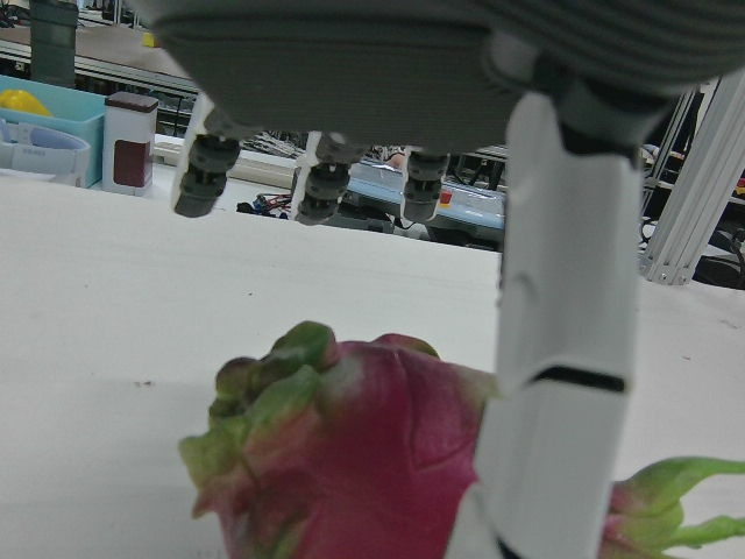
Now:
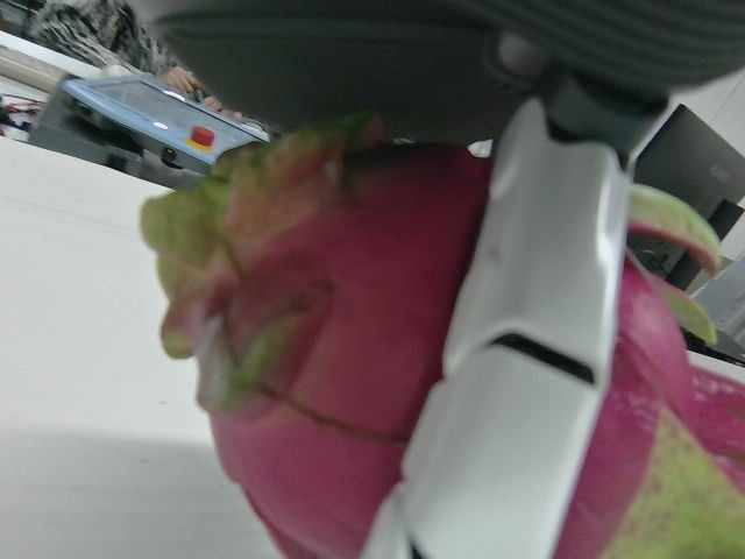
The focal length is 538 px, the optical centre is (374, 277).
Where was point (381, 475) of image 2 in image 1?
out of view
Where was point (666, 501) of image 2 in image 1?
out of view
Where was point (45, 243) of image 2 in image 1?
[414, 298]
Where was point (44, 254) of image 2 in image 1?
[420, 306]
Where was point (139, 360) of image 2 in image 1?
hidden
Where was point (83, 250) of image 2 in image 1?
[438, 300]
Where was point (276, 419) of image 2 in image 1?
out of view
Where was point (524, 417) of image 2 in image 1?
out of view
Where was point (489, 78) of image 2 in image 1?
on the gripper
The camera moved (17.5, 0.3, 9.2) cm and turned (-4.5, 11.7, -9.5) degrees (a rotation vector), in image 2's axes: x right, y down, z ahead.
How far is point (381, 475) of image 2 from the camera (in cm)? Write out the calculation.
Same point in image 1: out of view, so can't triangulate
Depth by eye ≈ 8.2 cm
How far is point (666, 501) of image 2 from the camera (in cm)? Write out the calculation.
Same point in image 1: out of view, so can't triangulate
Depth by eye ≈ 8.0 cm
